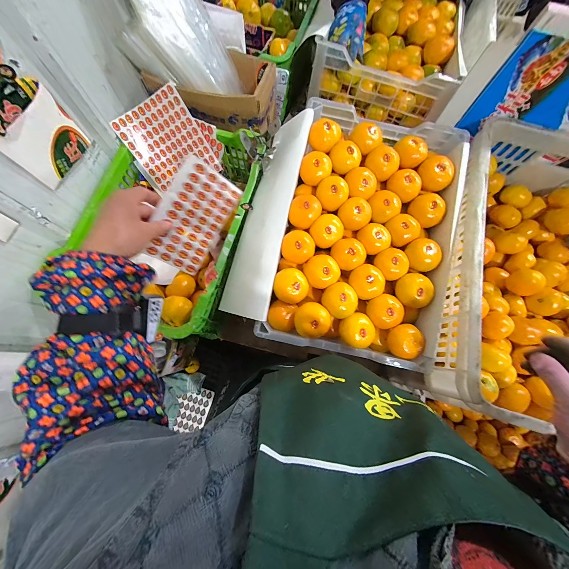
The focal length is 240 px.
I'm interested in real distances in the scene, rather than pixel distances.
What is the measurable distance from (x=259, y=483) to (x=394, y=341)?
38.1 cm

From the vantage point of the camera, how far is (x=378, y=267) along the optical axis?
474mm

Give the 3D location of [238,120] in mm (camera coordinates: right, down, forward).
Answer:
(-109, -385, 565)

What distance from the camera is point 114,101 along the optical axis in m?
0.508

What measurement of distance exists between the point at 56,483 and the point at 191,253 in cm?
29.6

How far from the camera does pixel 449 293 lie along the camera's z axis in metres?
0.469

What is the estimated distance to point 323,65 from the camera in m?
0.581

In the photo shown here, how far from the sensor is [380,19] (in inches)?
24.54

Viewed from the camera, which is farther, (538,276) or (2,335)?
(538,276)

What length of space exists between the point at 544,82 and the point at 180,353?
2.902 feet

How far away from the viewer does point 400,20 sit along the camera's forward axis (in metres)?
0.649

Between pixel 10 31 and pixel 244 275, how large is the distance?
1.539ft

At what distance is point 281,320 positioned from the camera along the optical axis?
479mm

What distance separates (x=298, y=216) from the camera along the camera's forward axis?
1.588ft

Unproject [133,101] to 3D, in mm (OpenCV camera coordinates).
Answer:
(-350, -425, 557)

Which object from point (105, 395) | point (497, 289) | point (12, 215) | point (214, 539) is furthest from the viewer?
point (497, 289)

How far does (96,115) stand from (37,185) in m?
0.177

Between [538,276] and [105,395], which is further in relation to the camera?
[538,276]

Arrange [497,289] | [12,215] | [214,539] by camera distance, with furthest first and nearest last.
[497,289]
[12,215]
[214,539]

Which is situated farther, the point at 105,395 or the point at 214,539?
the point at 105,395

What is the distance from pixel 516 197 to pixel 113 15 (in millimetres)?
937

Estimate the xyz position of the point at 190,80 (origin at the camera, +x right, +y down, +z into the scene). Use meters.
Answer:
(-0.200, -0.434, 0.511)

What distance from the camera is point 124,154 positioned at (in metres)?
0.537
